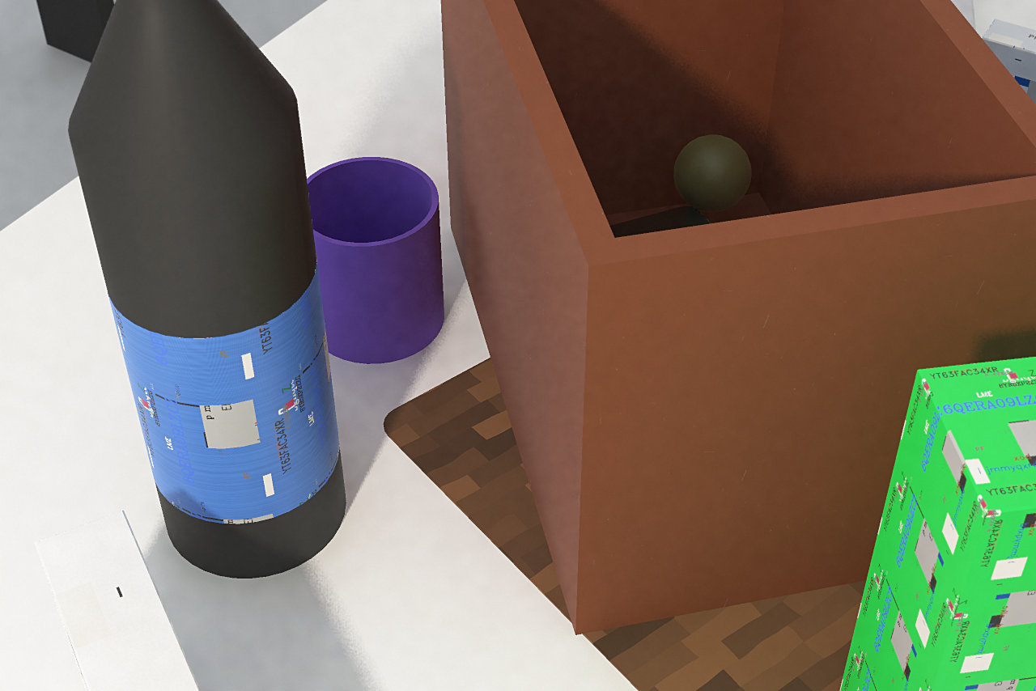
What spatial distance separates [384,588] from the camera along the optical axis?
2.374 feet

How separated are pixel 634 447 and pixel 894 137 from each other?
0.714 feet

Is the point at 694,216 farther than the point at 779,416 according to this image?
Yes

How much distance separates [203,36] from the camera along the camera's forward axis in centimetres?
56.0

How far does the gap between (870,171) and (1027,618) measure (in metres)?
0.299

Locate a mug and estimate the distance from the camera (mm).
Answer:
(380, 277), 792 mm

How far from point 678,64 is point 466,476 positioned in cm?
26.2

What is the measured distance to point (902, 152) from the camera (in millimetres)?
723

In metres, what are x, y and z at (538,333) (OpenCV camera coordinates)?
(0.009, -0.005, 0.674)

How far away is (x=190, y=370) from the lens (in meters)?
0.634

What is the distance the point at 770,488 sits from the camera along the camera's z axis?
66.1 centimetres

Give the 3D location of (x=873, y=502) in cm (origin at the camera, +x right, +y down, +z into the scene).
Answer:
(15.7, 7.0, 68.4)

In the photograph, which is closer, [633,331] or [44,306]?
[633,331]

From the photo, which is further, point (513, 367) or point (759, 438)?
point (513, 367)

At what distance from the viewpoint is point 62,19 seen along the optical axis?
2487mm

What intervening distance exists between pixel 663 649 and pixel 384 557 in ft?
0.459

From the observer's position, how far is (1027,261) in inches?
23.63

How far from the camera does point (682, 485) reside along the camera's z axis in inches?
25.44
